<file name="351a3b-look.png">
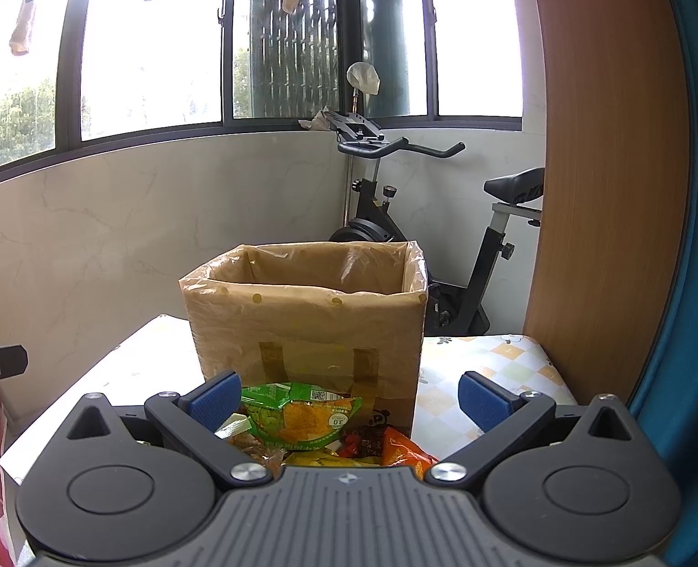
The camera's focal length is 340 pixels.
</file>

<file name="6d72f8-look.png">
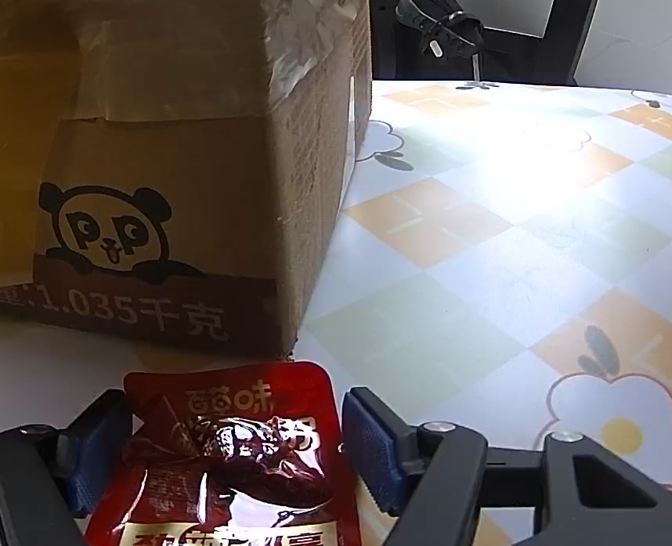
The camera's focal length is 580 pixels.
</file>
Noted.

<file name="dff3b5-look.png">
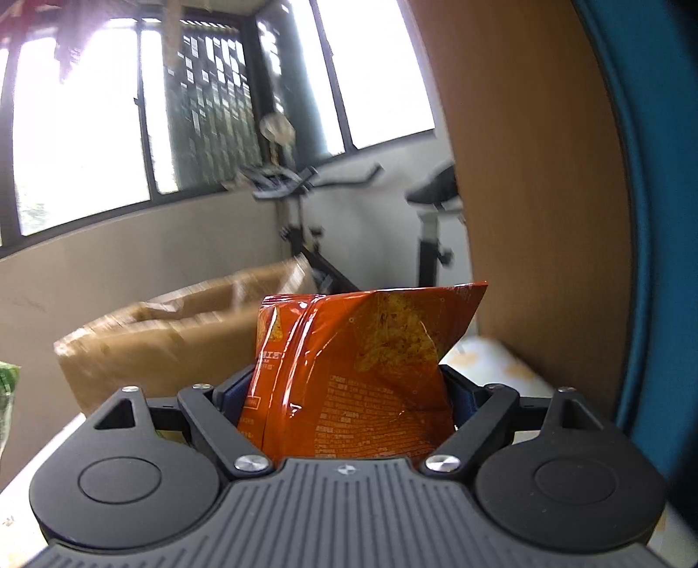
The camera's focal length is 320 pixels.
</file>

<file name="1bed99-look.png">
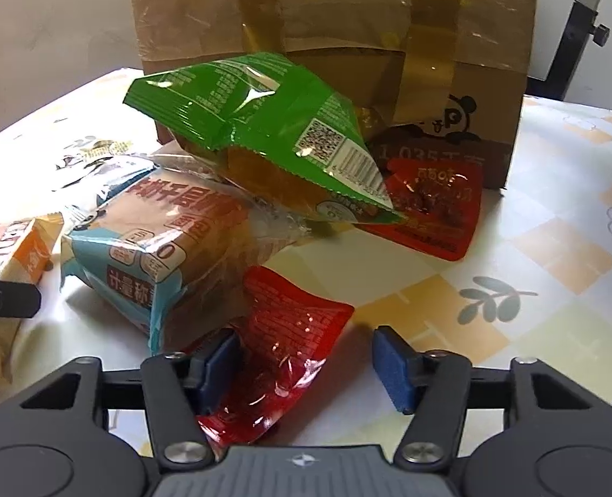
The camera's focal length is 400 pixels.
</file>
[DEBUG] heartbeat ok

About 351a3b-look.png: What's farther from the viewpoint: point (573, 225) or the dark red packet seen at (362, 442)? Point (573, 225).
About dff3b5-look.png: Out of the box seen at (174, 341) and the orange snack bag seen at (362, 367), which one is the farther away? The box.
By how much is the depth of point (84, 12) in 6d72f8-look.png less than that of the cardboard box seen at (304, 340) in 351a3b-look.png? 26.2 centimeters.
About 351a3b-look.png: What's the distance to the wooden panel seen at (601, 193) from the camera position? 51.9 centimeters.
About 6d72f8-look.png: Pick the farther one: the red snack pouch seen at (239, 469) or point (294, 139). Point (294, 139).
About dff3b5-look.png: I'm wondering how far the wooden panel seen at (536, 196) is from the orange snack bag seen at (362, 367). 52.5 centimeters.
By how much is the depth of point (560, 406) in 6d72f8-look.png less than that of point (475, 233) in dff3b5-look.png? 39.8 centimeters.
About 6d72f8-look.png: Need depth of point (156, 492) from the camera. 12.2 centimeters.
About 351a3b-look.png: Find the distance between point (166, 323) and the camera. 78.3 centimeters.
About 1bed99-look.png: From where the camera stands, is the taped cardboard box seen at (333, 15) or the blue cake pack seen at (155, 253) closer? The blue cake pack.
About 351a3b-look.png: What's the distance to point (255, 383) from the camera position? 42.6 centimeters.
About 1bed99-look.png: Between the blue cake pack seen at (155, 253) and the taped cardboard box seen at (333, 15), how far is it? 17.9 centimeters.
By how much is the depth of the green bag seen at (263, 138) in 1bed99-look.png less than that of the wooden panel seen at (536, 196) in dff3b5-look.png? 32.0 centimeters.
